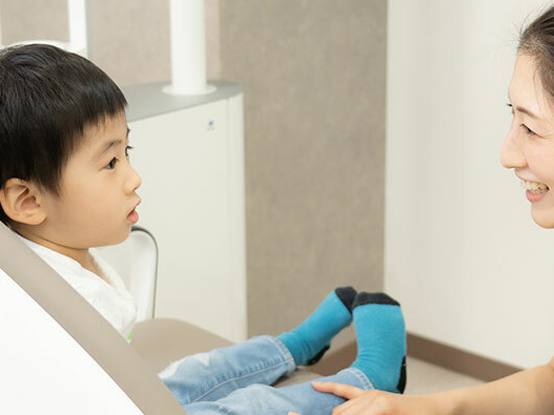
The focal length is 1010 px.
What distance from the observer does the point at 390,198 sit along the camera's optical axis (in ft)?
8.99

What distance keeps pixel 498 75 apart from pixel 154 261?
1.11 meters

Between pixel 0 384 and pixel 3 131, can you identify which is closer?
pixel 0 384

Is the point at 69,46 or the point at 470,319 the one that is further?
the point at 470,319

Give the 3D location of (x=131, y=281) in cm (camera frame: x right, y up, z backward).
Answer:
(-26, -13, -184)

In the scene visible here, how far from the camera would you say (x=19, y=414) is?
2.84 ft

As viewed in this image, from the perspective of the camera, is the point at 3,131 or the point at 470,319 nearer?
the point at 3,131

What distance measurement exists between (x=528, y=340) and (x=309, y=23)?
38.3 inches

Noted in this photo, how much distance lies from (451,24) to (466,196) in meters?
0.44

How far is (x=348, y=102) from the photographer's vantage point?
254 cm

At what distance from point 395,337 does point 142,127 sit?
0.68m

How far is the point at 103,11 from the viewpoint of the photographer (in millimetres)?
2377

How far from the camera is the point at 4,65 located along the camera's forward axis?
1190mm

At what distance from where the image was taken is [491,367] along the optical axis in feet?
8.69

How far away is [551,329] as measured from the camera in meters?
2.49

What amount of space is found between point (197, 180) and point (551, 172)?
951 millimetres

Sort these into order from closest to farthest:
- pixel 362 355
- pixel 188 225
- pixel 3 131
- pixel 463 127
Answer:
1. pixel 3 131
2. pixel 362 355
3. pixel 188 225
4. pixel 463 127

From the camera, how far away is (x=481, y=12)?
2.39 metres

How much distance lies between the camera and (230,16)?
2.20 metres

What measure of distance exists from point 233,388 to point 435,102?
4.37 feet

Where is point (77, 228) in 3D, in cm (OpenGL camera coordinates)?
(-24, -3, -127)

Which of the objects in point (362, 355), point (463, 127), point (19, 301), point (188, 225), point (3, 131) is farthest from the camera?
point (463, 127)

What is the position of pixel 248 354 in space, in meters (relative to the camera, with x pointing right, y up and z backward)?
(-0.04, -0.21, -1.44)
